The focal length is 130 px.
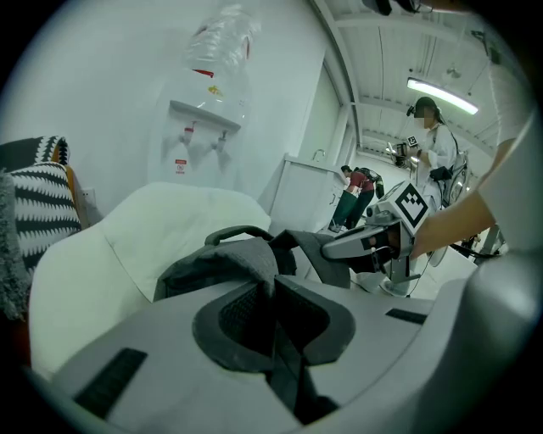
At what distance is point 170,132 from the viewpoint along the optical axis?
0.261 m

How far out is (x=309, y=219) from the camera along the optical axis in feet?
3.797

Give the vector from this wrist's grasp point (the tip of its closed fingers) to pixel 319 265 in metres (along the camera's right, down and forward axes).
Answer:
(0.068, 0.026, 0.066)

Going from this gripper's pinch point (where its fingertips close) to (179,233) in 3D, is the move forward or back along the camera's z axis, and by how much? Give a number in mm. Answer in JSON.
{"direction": "forward", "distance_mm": 129}

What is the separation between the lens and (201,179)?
41.0cm

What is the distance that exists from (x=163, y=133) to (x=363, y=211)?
254.5cm

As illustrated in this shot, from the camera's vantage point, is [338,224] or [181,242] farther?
[338,224]

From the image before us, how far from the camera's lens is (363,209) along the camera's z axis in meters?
1.886

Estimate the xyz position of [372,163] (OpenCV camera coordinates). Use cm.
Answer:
(413.1, -201.9, 410.3)

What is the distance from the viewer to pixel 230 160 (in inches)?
17.82

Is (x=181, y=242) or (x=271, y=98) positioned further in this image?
(x=271, y=98)

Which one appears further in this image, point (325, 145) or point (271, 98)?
point (325, 145)

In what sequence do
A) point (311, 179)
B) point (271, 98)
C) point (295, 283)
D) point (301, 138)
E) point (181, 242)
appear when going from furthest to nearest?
point (301, 138)
point (311, 179)
point (271, 98)
point (181, 242)
point (295, 283)

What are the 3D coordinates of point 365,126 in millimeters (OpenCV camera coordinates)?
(2997, -2708, 2951)

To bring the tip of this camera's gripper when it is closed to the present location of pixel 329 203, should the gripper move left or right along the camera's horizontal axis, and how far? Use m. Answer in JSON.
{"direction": "right", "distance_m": 0.631}

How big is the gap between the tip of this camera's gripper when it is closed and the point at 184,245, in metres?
0.230

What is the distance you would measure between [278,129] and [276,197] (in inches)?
25.19

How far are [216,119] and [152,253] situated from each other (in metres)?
0.406

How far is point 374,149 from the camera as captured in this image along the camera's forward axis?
4073 millimetres

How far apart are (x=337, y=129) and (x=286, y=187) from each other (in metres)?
2.359

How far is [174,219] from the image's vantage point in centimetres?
23.7

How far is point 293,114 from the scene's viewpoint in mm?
991

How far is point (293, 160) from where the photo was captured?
1.115m

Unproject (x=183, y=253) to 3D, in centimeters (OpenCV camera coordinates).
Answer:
(-18.0, 8.4, 23.4)

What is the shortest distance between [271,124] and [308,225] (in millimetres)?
937

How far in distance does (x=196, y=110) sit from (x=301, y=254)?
0.601 metres

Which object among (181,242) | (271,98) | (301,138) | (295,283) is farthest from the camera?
(301,138)
